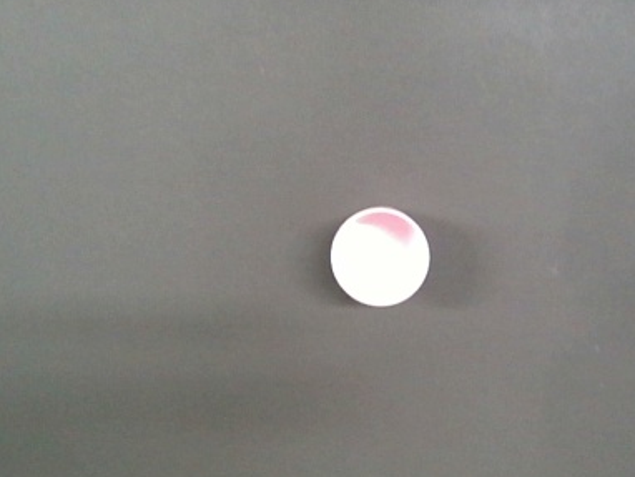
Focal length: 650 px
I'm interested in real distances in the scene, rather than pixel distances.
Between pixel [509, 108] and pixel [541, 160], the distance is 52 mm.
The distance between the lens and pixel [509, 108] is 539 mm.
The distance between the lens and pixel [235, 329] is 600 mm.
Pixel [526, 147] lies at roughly 543 mm from the camera.
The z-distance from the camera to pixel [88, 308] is 612 mm.
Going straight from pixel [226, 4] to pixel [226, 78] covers 59 mm.
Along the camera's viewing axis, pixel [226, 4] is 552 mm out.
